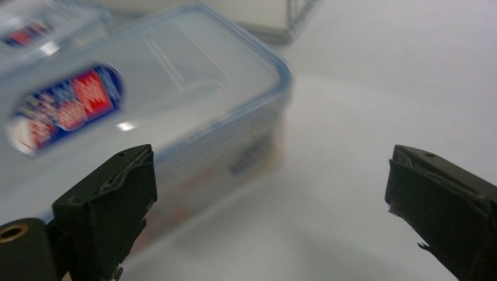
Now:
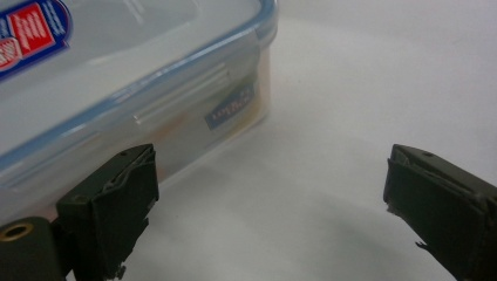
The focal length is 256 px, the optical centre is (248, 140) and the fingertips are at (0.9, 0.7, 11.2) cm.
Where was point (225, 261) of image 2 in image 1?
out of view
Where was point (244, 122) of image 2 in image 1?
[262, 169]
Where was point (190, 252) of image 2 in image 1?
out of view
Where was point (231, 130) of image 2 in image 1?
[250, 176]
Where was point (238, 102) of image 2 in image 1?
[259, 154]
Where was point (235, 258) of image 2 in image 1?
out of view
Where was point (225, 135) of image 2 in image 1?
[245, 181]
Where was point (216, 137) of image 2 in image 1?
[237, 183]
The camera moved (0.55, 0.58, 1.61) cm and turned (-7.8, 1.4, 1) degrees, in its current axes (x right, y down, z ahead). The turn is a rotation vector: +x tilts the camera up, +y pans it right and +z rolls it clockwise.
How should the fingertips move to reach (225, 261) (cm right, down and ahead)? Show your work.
Match in image 1: out of view, so can't triangulate
Depth ~ 12.1 cm
Right of the camera = (x - centre x) * depth / focal length = (225 - 248) * 12.1 / 256 = -1.1 cm
Down from the camera = (y - centre y) * depth / focal length = (261 - 140) * 12.1 / 256 = 5.7 cm
Offset = (right, down, depth) - fingertips = (-1.1, 5.7, 12.1) - (0.9, 0.7, 11.2) = (-2.0, 5.0, 0.9) cm
Between the fingers? no
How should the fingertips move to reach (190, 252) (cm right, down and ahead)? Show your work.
Match in image 1: out of view, so can't triangulate
Depth ~ 12.5 cm
Right of the camera = (x - centre x) * depth / focal length = (190 - 248) * 12.5 / 256 = -2.8 cm
Down from the camera = (y - centre y) * depth / focal length = (252 - 140) * 12.5 / 256 = 5.5 cm
Offset = (right, down, depth) - fingertips = (-2.8, 5.5, 12.5) - (0.9, 0.7, 11.2) = (-3.7, 4.8, 1.3) cm
Between the fingers? no
